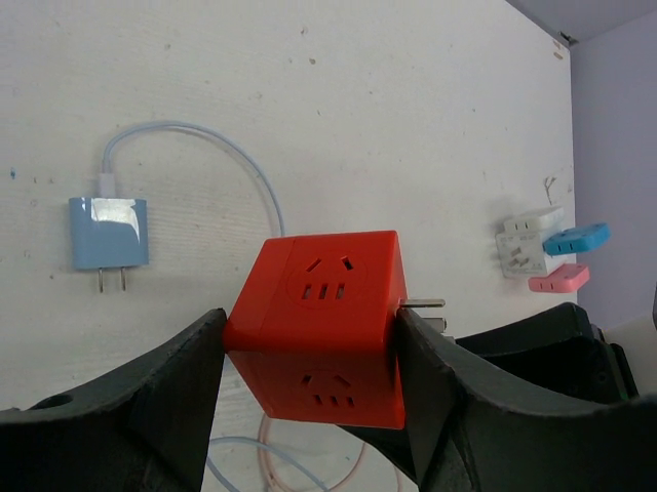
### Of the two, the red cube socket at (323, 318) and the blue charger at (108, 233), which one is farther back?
blue charger

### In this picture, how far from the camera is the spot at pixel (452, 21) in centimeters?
49.3

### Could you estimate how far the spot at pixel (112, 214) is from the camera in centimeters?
23.8

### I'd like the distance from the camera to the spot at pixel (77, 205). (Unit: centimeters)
22.8

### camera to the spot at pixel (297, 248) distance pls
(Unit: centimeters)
16.7

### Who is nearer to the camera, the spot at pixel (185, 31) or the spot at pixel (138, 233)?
spot at pixel (138, 233)

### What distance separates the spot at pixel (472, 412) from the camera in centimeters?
7.1

